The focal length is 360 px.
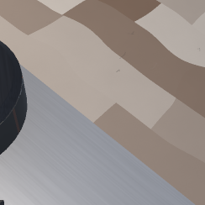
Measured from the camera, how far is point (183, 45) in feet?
0.919

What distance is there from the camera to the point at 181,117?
0.241 metres

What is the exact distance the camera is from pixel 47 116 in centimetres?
23.7

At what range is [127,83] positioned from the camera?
255 millimetres

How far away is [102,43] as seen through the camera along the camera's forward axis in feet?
0.904

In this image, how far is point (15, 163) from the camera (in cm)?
21.9

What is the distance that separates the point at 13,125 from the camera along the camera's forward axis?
0.212m

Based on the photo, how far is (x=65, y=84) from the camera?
252 mm
